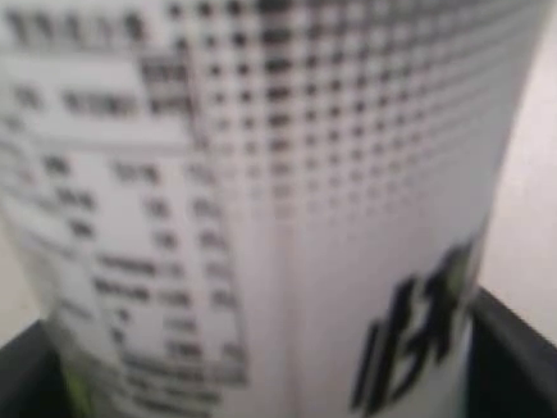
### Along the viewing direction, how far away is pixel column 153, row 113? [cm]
About 4.8cm

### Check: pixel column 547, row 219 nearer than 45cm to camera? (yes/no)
Yes

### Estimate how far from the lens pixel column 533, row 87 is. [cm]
About 27.4cm

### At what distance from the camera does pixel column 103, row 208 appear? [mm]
About 54mm

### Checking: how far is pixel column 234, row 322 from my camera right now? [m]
About 0.059m

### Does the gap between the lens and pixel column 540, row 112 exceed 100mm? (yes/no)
Yes

